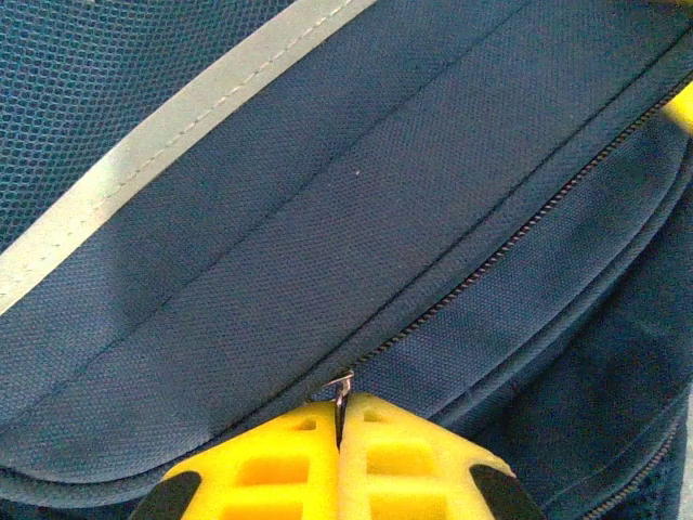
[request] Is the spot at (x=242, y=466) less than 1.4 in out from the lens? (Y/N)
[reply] N
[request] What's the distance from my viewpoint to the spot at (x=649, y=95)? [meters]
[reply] 0.102 m
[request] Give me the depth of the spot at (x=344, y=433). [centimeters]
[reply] 7.4 cm
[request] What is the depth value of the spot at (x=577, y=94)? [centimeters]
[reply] 10.3 cm
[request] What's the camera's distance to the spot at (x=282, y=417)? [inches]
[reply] 3.2 in
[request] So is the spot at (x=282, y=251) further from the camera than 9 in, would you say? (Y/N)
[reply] N
